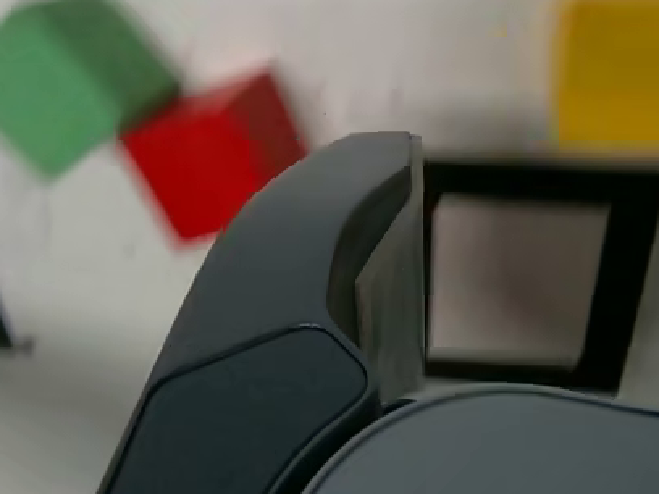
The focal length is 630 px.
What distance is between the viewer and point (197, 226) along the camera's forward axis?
210 mm

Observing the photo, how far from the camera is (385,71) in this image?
19.5 centimetres

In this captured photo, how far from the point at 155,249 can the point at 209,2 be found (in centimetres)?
9.9

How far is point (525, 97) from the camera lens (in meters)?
0.189

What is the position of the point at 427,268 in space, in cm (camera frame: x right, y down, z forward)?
(3.6, 0.8, 22.9)

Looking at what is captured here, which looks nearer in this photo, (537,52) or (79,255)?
(537,52)

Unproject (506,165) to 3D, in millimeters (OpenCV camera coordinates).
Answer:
(58, -27, 202)

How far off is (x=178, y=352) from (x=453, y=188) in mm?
149

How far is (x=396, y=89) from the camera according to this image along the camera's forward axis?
197 mm

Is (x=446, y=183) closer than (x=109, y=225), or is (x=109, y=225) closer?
(x=446, y=183)

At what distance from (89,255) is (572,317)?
0.189 meters

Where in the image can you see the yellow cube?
(642,63)

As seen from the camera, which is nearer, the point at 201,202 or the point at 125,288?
the point at 201,202

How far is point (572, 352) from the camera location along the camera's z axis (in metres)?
0.234

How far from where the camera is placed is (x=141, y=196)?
241 mm

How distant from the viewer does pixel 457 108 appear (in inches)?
7.71

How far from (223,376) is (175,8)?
0.523 ft

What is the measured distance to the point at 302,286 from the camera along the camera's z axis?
82mm
